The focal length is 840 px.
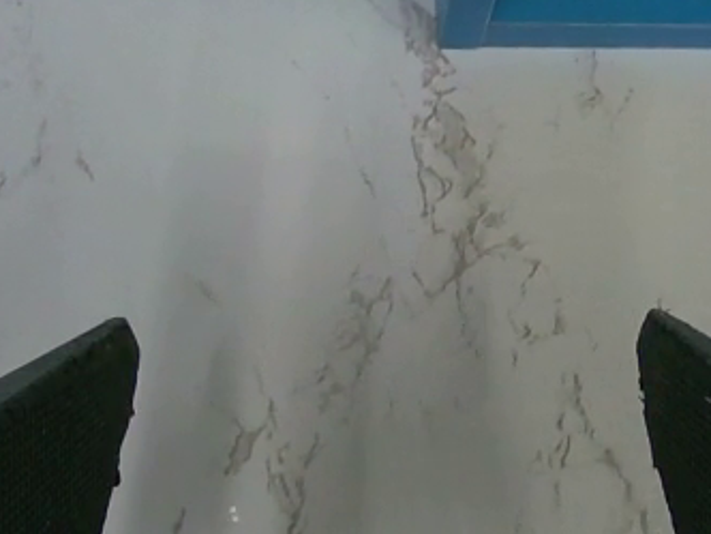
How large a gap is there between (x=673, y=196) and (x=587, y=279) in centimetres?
3.4

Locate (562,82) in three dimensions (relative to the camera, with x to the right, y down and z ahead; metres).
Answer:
(0.057, -0.051, 0.229)

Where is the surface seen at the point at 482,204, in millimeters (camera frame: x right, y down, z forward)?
(34, -16, 219)

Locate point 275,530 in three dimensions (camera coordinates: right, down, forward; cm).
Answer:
(-1.8, 6.1, 19.8)

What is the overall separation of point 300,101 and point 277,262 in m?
0.04

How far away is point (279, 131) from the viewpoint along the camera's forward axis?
224mm

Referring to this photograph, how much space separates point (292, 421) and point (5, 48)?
12.8cm

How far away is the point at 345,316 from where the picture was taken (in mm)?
211

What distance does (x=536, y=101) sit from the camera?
0.745ft

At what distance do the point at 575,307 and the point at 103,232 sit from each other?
0.398ft

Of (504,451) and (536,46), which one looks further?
(536,46)

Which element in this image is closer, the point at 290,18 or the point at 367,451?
the point at 367,451

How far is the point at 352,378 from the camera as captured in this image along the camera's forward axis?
8.15 inches

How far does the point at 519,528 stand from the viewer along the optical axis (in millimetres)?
198

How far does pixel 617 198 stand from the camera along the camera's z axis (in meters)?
0.22

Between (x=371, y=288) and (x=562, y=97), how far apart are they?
0.08 m

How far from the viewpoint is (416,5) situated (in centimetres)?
23.4

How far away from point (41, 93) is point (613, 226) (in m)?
0.16

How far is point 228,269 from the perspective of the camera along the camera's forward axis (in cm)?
21.4

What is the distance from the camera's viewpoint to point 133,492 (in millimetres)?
200
